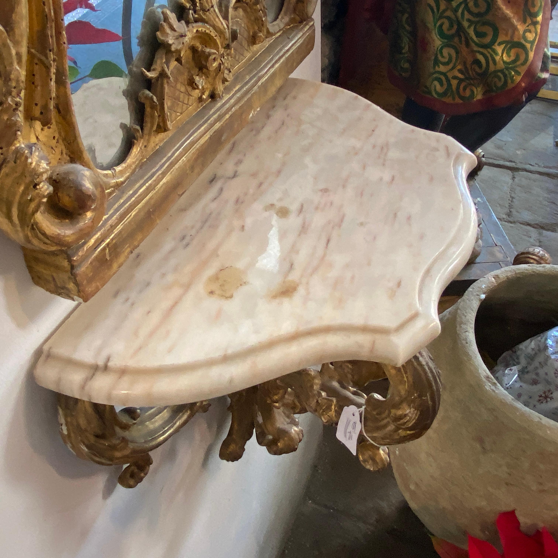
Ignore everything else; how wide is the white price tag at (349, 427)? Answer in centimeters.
2.0 cm
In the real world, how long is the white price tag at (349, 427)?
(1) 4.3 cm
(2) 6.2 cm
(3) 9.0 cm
1
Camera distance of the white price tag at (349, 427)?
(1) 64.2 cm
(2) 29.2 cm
1
